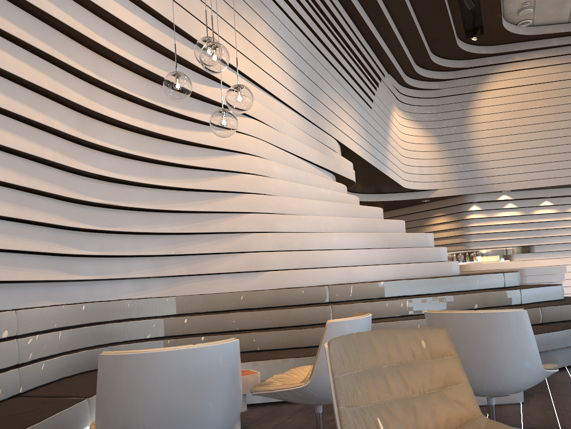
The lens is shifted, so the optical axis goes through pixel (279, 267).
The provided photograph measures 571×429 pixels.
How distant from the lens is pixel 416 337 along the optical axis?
1.92 meters

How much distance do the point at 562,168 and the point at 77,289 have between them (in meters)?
10.9

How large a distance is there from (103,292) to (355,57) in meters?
6.42

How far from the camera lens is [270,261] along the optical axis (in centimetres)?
459

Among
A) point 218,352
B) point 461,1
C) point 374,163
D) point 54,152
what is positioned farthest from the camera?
point 461,1

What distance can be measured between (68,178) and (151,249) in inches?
39.7

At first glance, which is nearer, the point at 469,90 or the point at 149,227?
the point at 149,227

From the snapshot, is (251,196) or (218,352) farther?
(251,196)

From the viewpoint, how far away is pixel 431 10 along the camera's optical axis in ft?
29.8

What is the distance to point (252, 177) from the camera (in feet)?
14.9

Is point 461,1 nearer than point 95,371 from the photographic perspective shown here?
No

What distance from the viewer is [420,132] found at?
11521 millimetres

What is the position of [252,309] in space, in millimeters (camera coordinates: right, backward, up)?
(-257, -4602, -387)

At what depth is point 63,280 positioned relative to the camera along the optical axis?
12.4ft

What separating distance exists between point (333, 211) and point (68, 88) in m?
3.03

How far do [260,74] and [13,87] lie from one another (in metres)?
2.61

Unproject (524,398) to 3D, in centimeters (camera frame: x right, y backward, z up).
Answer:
(181, -363, -96)

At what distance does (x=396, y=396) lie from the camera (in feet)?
6.04

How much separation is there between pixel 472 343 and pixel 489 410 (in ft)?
1.72

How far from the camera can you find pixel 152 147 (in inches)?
150

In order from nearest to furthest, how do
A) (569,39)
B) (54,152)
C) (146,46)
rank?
(54,152)
(146,46)
(569,39)

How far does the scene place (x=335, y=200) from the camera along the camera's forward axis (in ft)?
18.7

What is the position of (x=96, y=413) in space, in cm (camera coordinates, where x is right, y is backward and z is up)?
(-71, -191, -57)
